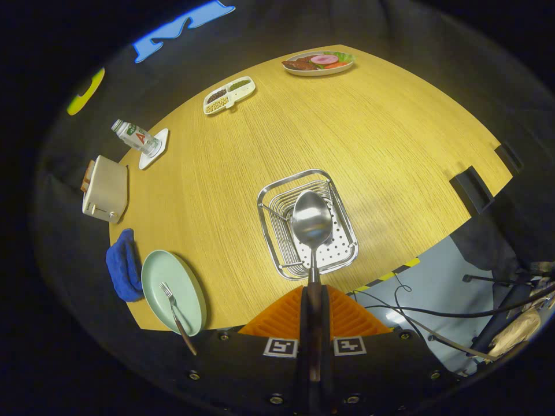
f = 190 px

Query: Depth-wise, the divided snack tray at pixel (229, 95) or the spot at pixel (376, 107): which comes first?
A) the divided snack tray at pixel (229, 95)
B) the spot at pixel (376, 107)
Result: B) the spot at pixel (376, 107)
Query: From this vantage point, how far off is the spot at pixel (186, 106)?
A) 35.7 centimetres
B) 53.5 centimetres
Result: B) 53.5 centimetres
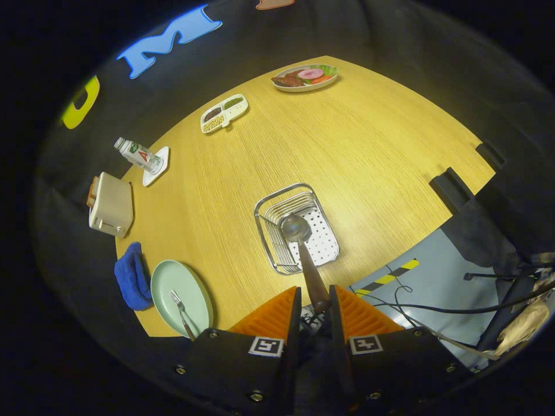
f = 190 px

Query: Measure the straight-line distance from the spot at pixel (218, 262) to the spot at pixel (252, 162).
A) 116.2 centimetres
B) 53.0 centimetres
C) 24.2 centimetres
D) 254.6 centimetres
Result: C) 24.2 centimetres
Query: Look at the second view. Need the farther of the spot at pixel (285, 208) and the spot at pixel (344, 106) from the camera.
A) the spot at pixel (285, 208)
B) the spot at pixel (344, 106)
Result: B) the spot at pixel (344, 106)
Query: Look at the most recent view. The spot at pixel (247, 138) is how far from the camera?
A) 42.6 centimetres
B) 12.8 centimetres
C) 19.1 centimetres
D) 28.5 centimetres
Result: A) 42.6 centimetres
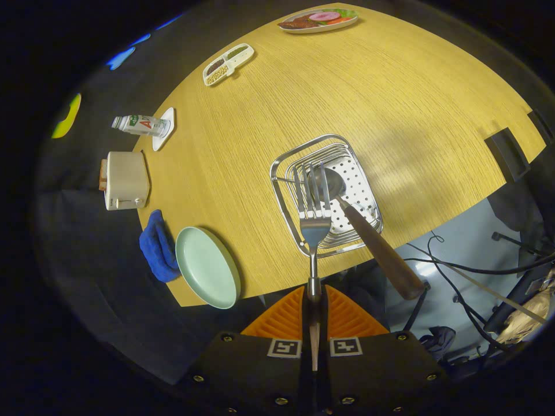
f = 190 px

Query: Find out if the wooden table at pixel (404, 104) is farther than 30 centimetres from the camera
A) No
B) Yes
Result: A) No
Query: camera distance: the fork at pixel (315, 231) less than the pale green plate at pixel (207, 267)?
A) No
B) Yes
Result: B) Yes
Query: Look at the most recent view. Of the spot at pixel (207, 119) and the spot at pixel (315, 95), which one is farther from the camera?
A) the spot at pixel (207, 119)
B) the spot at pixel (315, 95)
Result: A) the spot at pixel (207, 119)
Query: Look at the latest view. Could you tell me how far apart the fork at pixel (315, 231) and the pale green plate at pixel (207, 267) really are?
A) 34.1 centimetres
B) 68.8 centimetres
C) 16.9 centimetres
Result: A) 34.1 centimetres
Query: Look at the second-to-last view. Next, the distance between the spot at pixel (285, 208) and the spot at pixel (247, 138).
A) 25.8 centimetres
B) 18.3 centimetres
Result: A) 25.8 centimetres
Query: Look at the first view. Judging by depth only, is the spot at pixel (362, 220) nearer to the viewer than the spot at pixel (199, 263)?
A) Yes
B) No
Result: A) Yes
